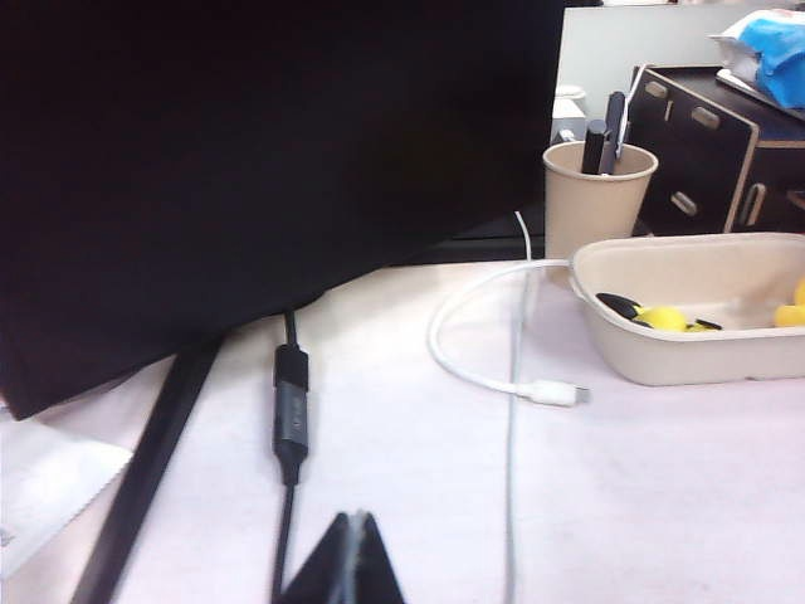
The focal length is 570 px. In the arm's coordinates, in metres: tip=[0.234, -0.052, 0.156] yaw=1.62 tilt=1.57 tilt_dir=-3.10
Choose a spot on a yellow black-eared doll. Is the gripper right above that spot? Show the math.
Yellow black-eared doll: at (657, 315)
Spot straight below the gripper: below the picture
Offset right in the picture ≈ 0.152 m
Offset up in the picture ≈ 0.232 m
Picture right, in the arm's axes = (cos(yaw), sin(yaw)) = (cos(1.62), sin(1.62)) = (-0.049, 0.999)
Picture up, in the arm's axes = (-sin(yaw), cos(yaw)) = (-0.999, -0.049)
Move = offset right × picture right + offset up × picture up = 0.152 × (-0.049, 0.999) + 0.232 × (-0.999, -0.049) = (-0.239, 0.140) m
Goal = tip + move = (0.234, -0.052) + (-0.239, 0.140) = (-0.005, 0.088) m
Distance to move = √((-0.239)² + 0.140²) = 0.277 m
Lined up (within 0.02 m)? 0.277 ≥ 0.02, so no
